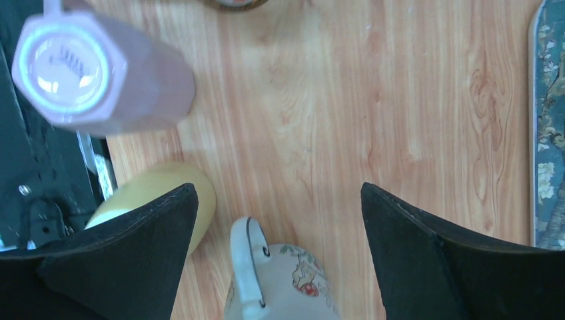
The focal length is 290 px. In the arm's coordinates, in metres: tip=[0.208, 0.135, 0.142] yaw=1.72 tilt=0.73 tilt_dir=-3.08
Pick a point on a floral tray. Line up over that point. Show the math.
Floral tray: at (548, 21)
Spot straight below the gripper: (264, 157)
Offset right in the image ≈ 0.261 m
Offset up in the image ≈ 0.122 m
Image right, in the arm's axes = (cos(yaw), sin(yaw)) = (cos(1.72), sin(1.72)) = (-0.149, 0.989)
Image up, in the arm's axes = (-sin(yaw), cos(yaw)) = (-0.989, -0.149)
Move = offset right · image right + offset up · image up = 0.261 · (-0.149, 0.989) + 0.122 · (-0.989, -0.149) = (-0.160, 0.240) m
New position = tip + move = (0.208, 0.135) + (-0.160, 0.240) = (0.048, 0.375) m
Distance to move = √((-0.160)² + 0.240²) = 0.288 m
Lined up already (within 0.02 m)? 0.288 ≥ 0.02, so no
